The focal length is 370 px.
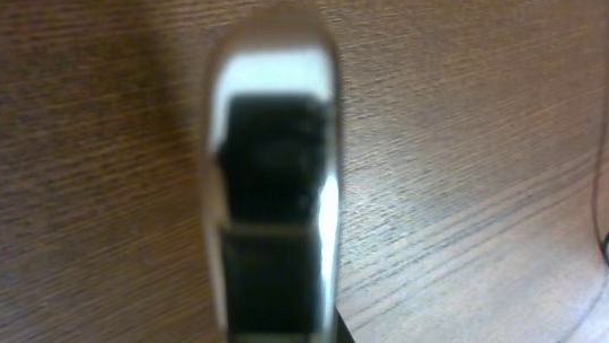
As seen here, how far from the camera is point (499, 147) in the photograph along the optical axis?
195mm

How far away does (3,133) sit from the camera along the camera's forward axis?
91mm

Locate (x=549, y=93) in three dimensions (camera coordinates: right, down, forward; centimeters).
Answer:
(13.9, -4.4, 20.8)

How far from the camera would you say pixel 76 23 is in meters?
0.094

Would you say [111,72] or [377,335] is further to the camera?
[377,335]

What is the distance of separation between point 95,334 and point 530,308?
10.72 inches

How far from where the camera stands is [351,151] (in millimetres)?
147

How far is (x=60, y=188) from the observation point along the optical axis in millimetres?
100

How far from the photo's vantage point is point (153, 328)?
0.123 metres

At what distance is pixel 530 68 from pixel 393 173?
0.103 m

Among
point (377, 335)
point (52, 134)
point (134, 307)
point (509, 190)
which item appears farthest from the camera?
point (509, 190)

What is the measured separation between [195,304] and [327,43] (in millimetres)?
103

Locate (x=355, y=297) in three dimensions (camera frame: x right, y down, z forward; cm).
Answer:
(2.3, 5.8, 16.7)

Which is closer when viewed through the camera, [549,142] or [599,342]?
[549,142]

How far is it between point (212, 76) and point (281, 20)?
3.0 centimetres

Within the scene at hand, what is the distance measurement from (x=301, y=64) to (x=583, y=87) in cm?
20.0

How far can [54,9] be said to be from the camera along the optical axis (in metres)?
0.091

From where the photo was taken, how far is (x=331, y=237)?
0.147 metres

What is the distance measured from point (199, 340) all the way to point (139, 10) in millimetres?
111

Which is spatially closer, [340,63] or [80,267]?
[80,267]

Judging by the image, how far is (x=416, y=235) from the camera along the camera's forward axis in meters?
0.178

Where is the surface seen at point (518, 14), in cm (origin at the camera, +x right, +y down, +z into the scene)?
(10.4, -7.7, 17.9)

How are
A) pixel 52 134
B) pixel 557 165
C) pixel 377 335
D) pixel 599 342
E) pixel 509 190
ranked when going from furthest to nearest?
pixel 599 342, pixel 557 165, pixel 509 190, pixel 377 335, pixel 52 134
